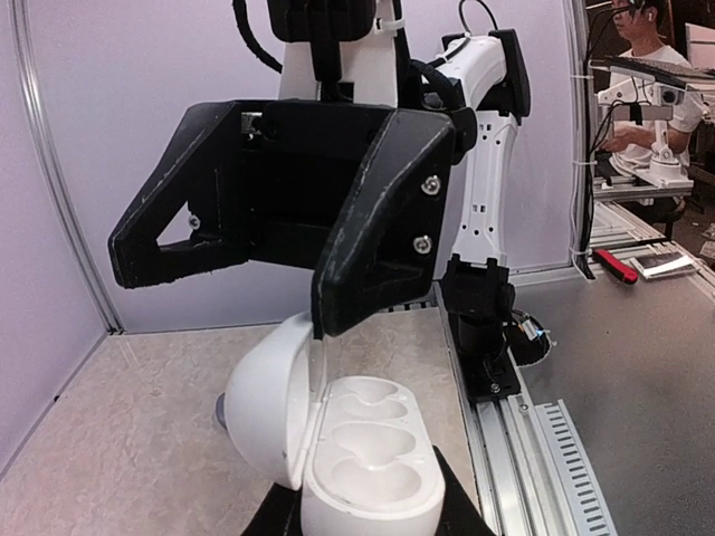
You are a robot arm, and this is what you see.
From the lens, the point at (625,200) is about 0.98 meters away.
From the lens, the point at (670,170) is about 0.95 meters away.
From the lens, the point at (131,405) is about 0.54 meters away.
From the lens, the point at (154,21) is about 0.53 meters away.
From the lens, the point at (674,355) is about 0.43 meters away.
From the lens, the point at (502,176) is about 0.44 meters away.
